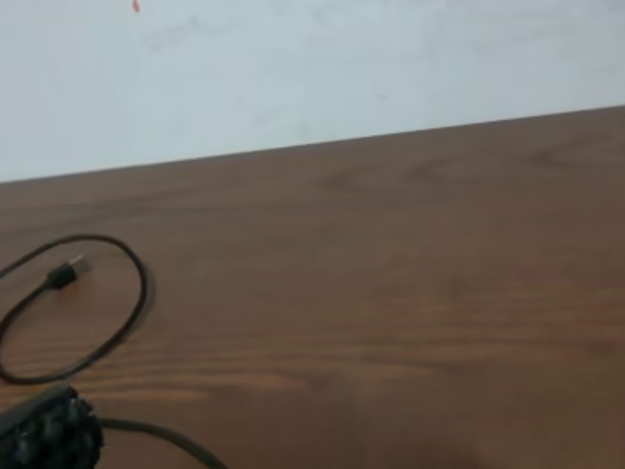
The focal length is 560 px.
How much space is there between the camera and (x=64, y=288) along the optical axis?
1.497ft

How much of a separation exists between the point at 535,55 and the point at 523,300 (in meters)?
0.319

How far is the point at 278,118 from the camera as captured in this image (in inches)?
23.67

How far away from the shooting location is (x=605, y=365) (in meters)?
0.293

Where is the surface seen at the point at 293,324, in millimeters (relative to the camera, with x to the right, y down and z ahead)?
(-11, 59, 371)

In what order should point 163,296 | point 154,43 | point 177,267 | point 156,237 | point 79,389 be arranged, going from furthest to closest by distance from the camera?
point 154,43, point 156,237, point 177,267, point 163,296, point 79,389

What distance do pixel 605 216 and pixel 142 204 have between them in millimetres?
415

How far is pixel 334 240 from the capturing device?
0.444 metres

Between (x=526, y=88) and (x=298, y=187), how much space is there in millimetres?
267

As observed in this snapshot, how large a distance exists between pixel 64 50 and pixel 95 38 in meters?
0.035

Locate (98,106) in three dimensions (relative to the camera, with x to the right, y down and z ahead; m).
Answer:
(-0.223, -0.134, 0.603)

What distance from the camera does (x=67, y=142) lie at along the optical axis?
24.66 inches

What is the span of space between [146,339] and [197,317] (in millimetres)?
36

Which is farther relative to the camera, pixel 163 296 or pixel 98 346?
pixel 163 296

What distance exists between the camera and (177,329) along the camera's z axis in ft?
1.273

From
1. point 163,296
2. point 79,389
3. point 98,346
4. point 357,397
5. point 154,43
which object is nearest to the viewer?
point 357,397

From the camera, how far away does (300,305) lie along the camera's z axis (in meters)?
0.386

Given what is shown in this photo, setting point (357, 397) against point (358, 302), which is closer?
point (357, 397)

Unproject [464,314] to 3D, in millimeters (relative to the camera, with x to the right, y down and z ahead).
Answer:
(97, 51, 348)

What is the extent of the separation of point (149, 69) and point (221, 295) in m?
0.287

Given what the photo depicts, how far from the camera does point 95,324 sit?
16.17 inches

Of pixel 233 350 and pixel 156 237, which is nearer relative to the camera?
pixel 233 350

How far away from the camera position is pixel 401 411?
296 millimetres
